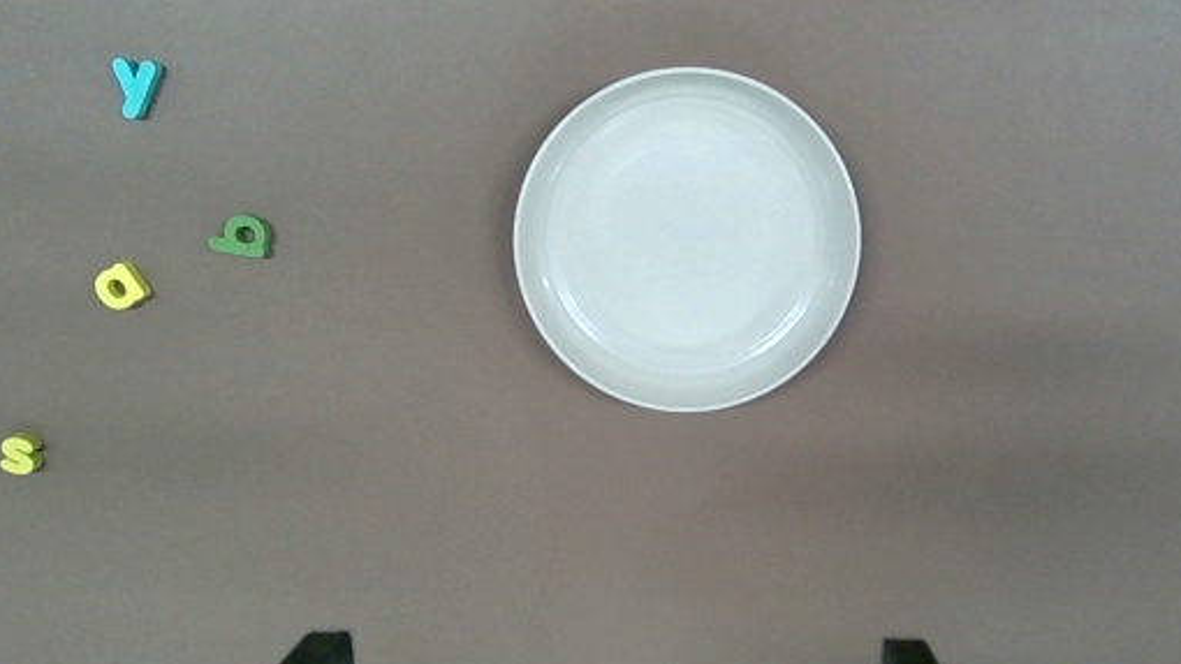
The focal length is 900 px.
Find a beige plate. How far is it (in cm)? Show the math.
Location: (684, 237)
Edge pixels: (512, 240), (862, 240)
Apparent size = 862 - 512 = 350 px
Physical size: about 20.0 cm
Depth = focal length * physical size / apparent size = 900 * 20.0 / 350 = 51.4 cm
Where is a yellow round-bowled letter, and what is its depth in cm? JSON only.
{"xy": [121, 285], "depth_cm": 53.2}
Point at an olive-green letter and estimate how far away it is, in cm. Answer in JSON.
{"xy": [241, 237], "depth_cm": 52.9}
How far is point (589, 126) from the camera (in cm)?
50.3
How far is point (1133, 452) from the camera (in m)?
0.573
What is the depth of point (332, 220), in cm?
52.8
